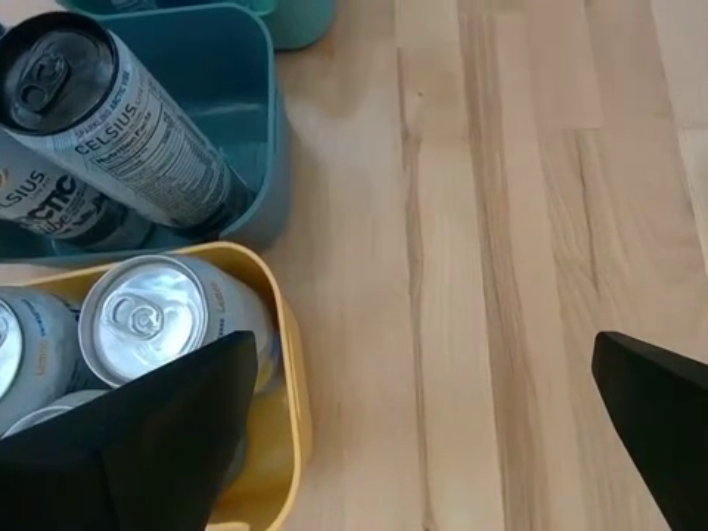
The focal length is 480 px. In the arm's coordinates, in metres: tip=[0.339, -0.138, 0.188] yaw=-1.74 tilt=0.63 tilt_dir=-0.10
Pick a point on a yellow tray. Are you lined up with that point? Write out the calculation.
Yellow tray: pixel (255, 503)
Going straight down, the gripper lands at: (426, 386)
Error right in the picture ≈ -0.100 m
Error up in the picture ≈ -0.068 m
Picture right, in the arm's axes = (cos(yaw), sin(yaw)) = (cos(-1.74), sin(-1.74)) = (-0.168, -0.986)
Picture up, in the arm's axes = (-sin(yaw), cos(yaw)) = (0.986, -0.168)
Move = error right × picture right + error up × picture up = -0.100 × (-0.168, -0.986) + (-0.068) × (0.986, -0.168) = (-0.050, 0.110) m
Goal = tip + move = (0.339, -0.138) + (-0.050, 0.110) = (0.289, -0.028) m
Distance to move = √((-0.050)² + 0.110²) = 0.121 m
Lined up (within 0.02 m)? 0.121 ≥ 0.02, so no
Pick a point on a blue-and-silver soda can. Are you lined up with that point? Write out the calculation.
Blue-and-silver soda can: pixel (78, 101)
Going straight down, the gripper lands at: (426, 386)
Error right in the picture ≈ -0.132 m
Error up in the picture ≈ 0.100 m
Picture right, in the arm's axes = (cos(yaw), sin(yaw)) = (cos(-1.74), sin(-1.74)) = (-0.168, -0.986)
Picture up, in the arm's axes = (-sin(yaw), cos(yaw)) = (0.986, -0.168)
Move = error right × picture right + error up × picture up = -0.132 × (-0.168, -0.986) + 0.100 × (0.986, -0.168) = (0.121, 0.113) m
Goal = tip + move = (0.339, -0.138) + (0.121, 0.113) = (0.460, -0.025) m
Distance to move = √(0.121² + 0.113²) = 0.166 m
Lined up (within 0.02 m)? 0.166 ≥ 0.02, so no
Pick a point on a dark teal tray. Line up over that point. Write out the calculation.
Dark teal tray: pixel (208, 64)
Going straight down, the gripper lands at: (426, 386)
Error right in the picture ≈ -0.140 m
Error up in the picture ≈ 0.206 m
Picture right, in the arm's axes = (cos(yaw), sin(yaw)) = (cos(-1.74), sin(-1.74)) = (-0.168, -0.986)
Picture up, in the arm's axes = (-sin(yaw), cos(yaw)) = (0.986, -0.168)
Move = error right × picture right + error up × picture up = -0.140 × (-0.168, -0.986) + 0.206 × (0.986, -0.168) = (0.227, 0.103) m
Goal = tip + move = (0.339, -0.138) + (0.227, 0.103) = (0.566, -0.035) m
Distance to move = √(0.227² + 0.103²) = 0.249 m
Lined up already (within 0.02 m)? 0.249 ≥ 0.02, so no
